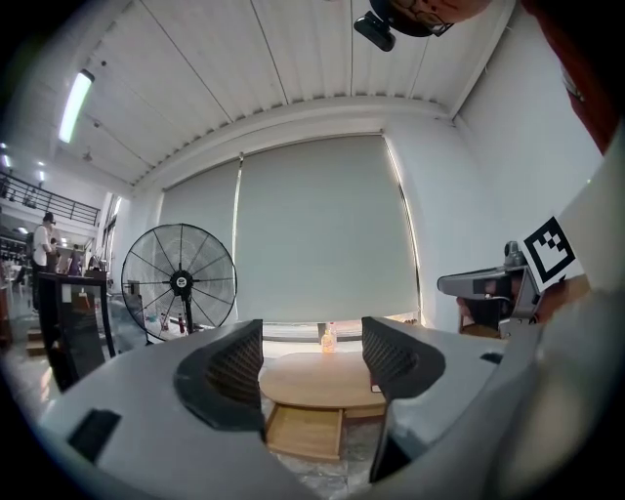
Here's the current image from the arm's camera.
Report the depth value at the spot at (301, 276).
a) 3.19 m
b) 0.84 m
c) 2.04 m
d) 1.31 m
d

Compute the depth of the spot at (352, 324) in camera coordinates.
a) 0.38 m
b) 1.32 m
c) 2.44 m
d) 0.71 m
b

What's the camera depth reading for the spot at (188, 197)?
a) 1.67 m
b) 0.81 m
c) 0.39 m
a

